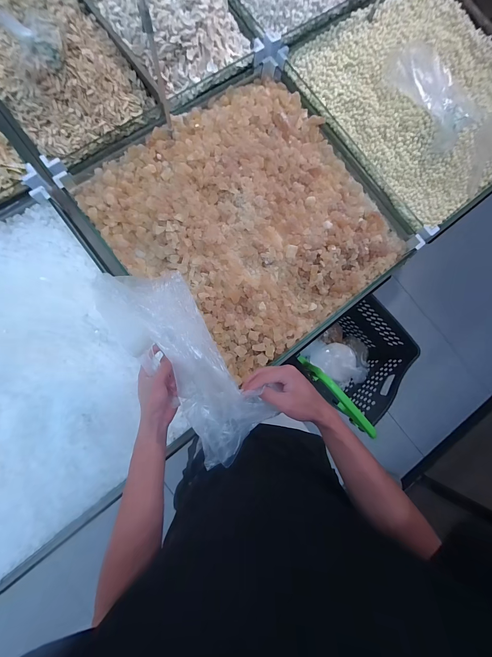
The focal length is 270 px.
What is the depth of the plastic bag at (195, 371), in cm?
46.5
